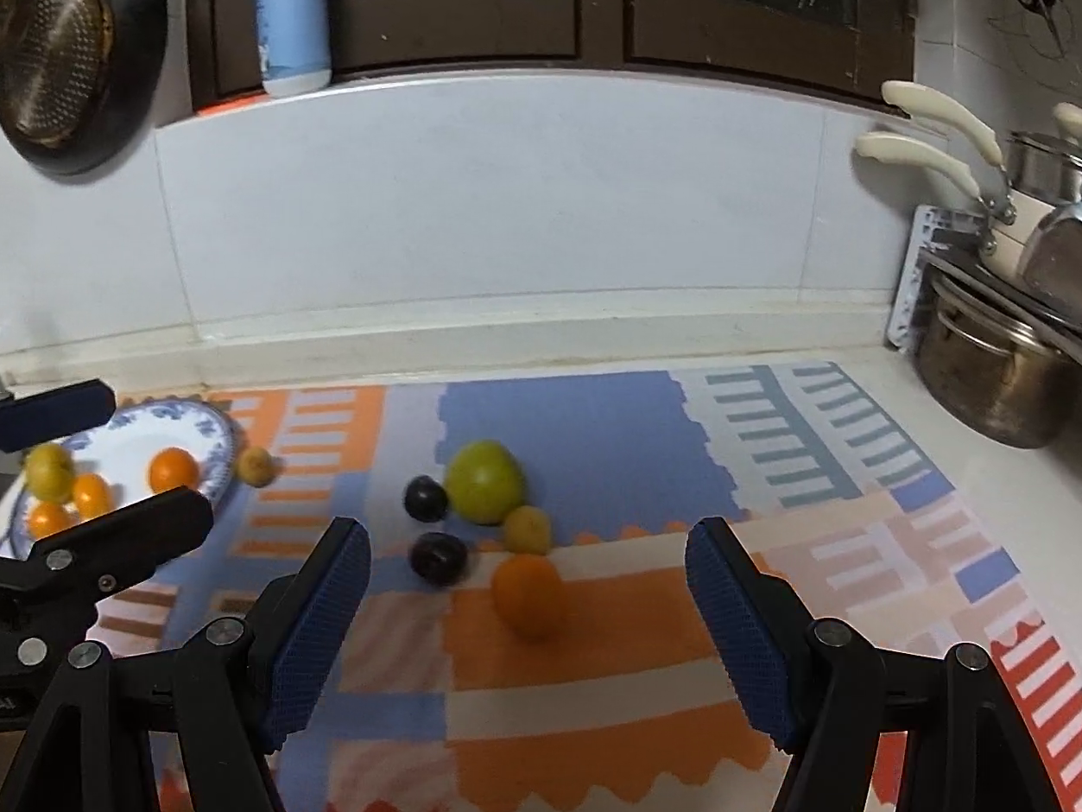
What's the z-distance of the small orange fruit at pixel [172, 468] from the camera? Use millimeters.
Approx. 300 mm
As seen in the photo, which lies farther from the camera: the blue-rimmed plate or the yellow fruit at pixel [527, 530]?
The blue-rimmed plate
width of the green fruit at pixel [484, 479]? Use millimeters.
Approx. 46 mm
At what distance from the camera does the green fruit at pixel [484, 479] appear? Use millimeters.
Approx. 289 mm
